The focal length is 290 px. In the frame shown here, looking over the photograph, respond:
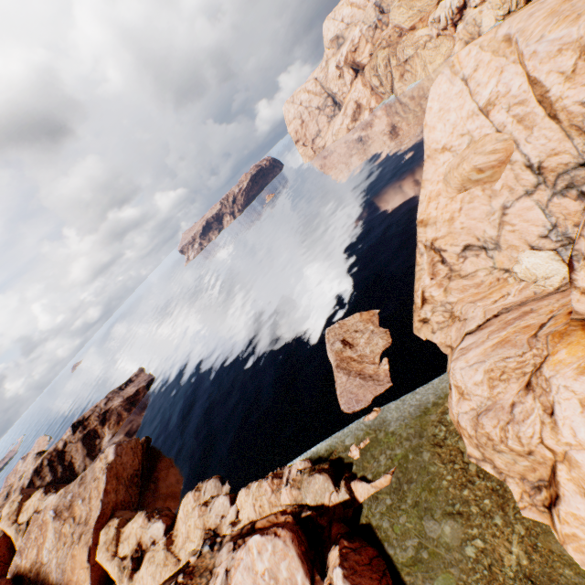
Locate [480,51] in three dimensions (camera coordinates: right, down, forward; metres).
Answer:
(13.83, -17.73, 21.53)

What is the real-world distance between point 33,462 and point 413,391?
100 m

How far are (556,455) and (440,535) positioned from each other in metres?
8.51

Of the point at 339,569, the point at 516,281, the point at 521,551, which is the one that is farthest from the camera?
the point at 516,281

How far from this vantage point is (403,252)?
44562 mm

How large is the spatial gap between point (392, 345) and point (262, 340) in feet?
94.8

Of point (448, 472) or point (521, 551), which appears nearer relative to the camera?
point (521, 551)

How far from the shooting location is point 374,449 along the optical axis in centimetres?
2586

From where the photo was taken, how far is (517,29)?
58.7 ft

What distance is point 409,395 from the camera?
28594 millimetres

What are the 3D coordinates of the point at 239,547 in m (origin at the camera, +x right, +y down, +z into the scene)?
(-4.00, 19.12, 21.89)

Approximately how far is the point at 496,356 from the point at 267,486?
22601 millimetres

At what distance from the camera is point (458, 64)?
2334 centimetres

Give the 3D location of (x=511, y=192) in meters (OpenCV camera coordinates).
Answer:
(17.11, -7.82, 22.86)

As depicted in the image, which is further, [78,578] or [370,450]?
[78,578]

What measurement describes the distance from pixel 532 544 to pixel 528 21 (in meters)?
28.9

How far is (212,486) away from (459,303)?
36944 mm

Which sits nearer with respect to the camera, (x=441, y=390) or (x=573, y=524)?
(x=573, y=524)

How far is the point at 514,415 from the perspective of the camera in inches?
615

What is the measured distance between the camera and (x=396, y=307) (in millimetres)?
37875

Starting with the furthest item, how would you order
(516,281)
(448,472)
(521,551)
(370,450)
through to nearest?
(370,450) > (516,281) > (448,472) > (521,551)

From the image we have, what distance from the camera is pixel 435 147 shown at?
2747 centimetres

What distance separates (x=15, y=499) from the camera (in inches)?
2645
